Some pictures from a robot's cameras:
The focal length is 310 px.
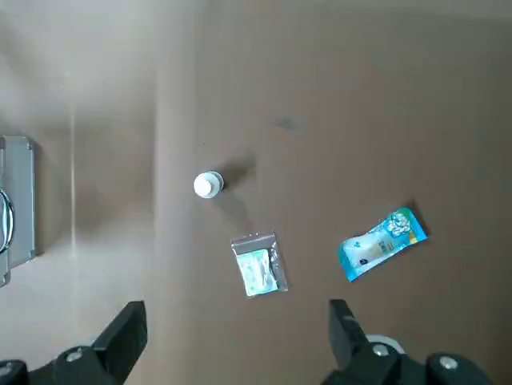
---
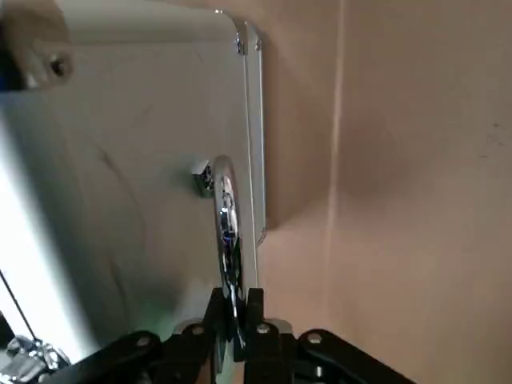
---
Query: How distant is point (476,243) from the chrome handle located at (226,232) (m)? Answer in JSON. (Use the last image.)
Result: {"result_m": 0.292}
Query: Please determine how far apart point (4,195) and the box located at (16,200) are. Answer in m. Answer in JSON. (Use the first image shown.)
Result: {"result_m": 0.029}
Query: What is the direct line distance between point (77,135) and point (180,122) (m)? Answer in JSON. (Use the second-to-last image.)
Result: {"result_m": 0.211}
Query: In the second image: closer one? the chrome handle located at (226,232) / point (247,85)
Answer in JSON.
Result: {"result": "chrome handle located at (226,232)"}
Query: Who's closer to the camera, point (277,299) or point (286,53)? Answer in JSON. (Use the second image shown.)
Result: {"result": "point (286,53)"}
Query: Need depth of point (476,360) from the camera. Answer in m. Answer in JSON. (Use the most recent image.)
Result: {"result_m": 0.370}
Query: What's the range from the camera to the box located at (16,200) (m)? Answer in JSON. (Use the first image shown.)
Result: {"result_m": 0.572}
